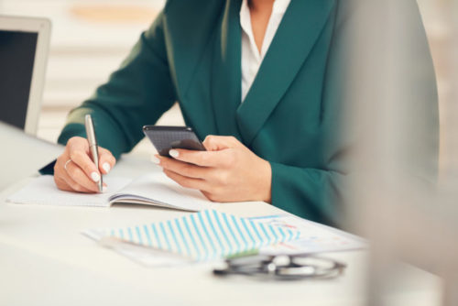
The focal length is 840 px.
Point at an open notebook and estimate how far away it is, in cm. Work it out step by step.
Location: (116, 193)
Endpoints: (6, 199), (210, 202)
Size in the image = sqrt((210 - 6)^2 + (202 - 199)^2) = 204 px
Physical size: about 29.6 cm
Distance = focal length * physical size / size in the image = 840 * 29.6 / 204 = 121.9 cm
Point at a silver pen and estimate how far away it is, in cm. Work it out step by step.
Location: (93, 146)
Endpoints: (87, 114), (102, 191)
Size in the image = sqrt((102 - 87)^2 + (191 - 114)^2) = 78 px
Physical size: about 11.9 cm
Distance = focal length * physical size / size in the image = 840 * 11.9 / 78 = 128.2 cm
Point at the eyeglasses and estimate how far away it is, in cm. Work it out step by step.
Location: (282, 267)
Endpoints: (215, 268), (345, 267)
Size in the image = sqrt((345 - 215)^2 + (268 - 267)^2) = 130 px
Physical size: about 14.0 cm
Distance = focal length * physical size / size in the image = 840 * 14.0 / 130 = 90.5 cm
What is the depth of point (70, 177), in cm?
125.4
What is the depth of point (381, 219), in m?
0.580
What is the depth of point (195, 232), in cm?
99.9
